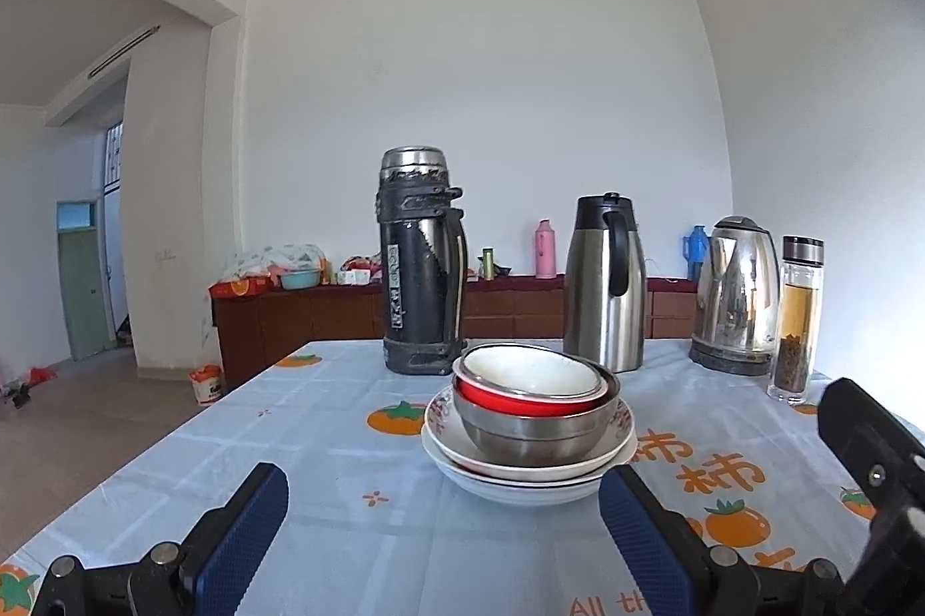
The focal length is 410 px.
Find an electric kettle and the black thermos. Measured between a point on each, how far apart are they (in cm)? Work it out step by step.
Electric kettle: pixel (738, 297), depth ≈ 51.3 cm
Black thermos: pixel (421, 267), depth ≈ 55.3 cm
Offset in the image plane ≈ 49.0 cm
Depth offset = 55.3 − 51.3 = 4.0 cm
Distance = √(offset in the image plane² + depth offset²) = √(49.0² + 4.0²) = 49.2 cm
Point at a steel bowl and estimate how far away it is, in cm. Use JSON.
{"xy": [534, 437], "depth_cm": 25.5}
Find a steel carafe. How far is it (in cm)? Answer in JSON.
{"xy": [608, 284], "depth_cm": 50.0}
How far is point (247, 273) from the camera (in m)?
2.431
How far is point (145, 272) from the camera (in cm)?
298.2
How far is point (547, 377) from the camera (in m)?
0.318
